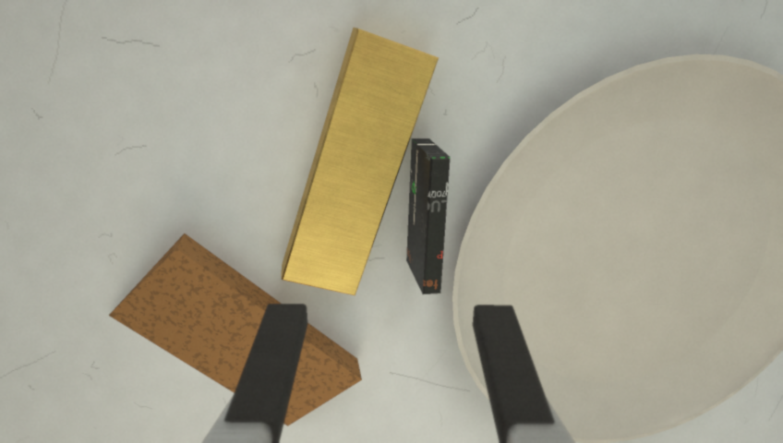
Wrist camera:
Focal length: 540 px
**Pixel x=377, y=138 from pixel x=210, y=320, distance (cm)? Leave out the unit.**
12

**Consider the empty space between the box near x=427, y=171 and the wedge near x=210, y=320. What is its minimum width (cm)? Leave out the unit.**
6

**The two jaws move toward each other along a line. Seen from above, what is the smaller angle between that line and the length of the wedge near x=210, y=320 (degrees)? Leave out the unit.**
45

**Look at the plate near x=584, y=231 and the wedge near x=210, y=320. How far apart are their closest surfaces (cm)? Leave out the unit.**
5

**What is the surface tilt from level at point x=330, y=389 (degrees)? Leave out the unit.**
18

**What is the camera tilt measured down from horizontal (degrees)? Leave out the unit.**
67

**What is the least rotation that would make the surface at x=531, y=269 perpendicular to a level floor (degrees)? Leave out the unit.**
90

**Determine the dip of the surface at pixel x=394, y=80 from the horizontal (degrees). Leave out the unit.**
0

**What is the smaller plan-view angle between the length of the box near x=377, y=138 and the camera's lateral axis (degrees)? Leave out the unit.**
71

